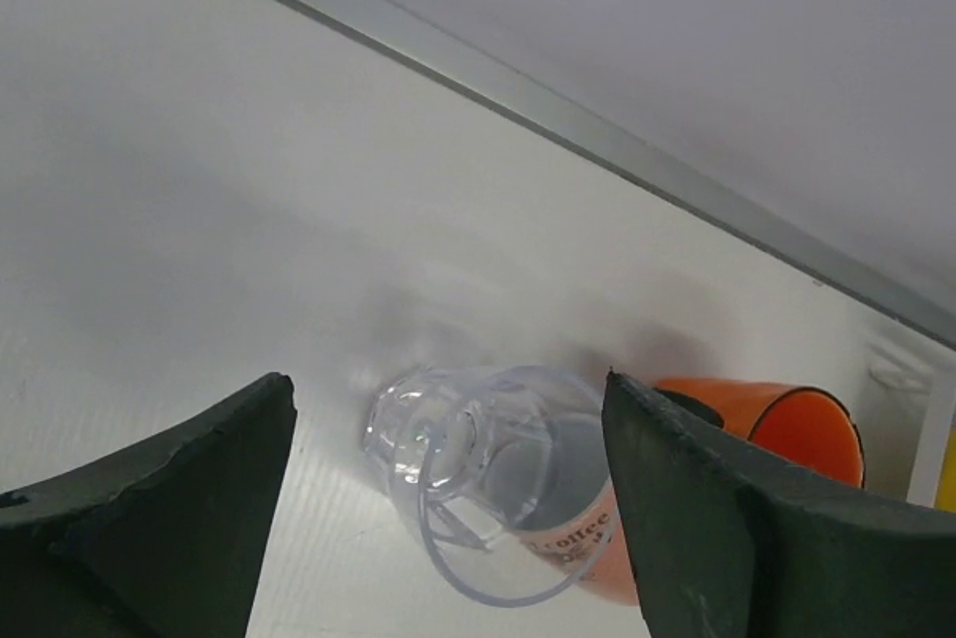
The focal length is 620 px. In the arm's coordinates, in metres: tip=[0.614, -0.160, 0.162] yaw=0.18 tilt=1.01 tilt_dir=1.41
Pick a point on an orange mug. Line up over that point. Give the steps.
Orange mug: at (803, 425)
Where the gripper would land: (311, 363)
Gap right in the image ≈ 0.229 m
Gap up in the image ≈ -0.033 m
Image right, in the arm's axes = (cos(yaw), sin(yaw)) = (cos(0.18), sin(0.18)) = (0.984, 0.179)
Image up, in the arm's axes = (-sin(yaw), cos(yaw)) = (-0.179, 0.984)
Move = gap right * image right + gap up * image up = 0.229 * (0.984, 0.179) + (-0.033) * (-0.179, 0.984) = (0.231, 0.009) m
New position = tip + move = (0.614, -0.160) + (0.231, 0.009) = (0.845, -0.151) m
Distance to move = sqrt(0.231^2 + 0.009^2) = 0.231 m
Lined up before moving (within 0.02 m)? 0.231 >= 0.02, so no
